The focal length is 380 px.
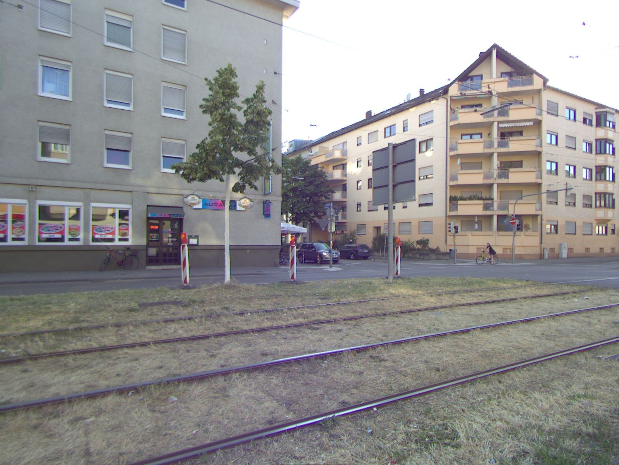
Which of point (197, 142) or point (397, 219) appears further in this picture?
point (397, 219)

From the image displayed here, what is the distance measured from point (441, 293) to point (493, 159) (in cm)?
2994

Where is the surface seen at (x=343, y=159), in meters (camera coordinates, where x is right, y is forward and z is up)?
(4.69, 52.46, 9.60)

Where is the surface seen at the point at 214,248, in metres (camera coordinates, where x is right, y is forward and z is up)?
(-5.12, 20.46, -0.83)

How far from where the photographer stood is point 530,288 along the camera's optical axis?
35.2 ft

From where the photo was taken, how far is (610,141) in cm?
4291

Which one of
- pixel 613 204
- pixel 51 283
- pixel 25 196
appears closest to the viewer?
pixel 51 283

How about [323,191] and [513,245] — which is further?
[323,191]

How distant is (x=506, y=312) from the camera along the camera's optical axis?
7.34 m

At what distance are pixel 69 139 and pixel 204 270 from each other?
814 centimetres

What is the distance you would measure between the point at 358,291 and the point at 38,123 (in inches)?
622

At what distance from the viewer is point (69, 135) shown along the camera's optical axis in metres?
17.1

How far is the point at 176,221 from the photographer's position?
1964 cm

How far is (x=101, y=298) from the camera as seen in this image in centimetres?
788

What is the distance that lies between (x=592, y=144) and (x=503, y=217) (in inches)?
865

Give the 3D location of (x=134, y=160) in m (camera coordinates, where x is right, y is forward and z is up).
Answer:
(-8.43, 18.42, 3.32)

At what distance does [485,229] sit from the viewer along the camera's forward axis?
115 feet

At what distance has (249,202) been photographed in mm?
21412

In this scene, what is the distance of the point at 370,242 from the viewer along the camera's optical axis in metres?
42.2

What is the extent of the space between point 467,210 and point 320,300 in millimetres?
30818

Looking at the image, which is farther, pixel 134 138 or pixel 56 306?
pixel 134 138

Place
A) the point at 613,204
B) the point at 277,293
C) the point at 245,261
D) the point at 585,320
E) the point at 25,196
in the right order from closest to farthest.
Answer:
the point at 585,320
the point at 277,293
the point at 25,196
the point at 245,261
the point at 613,204

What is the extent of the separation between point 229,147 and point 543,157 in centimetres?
3663
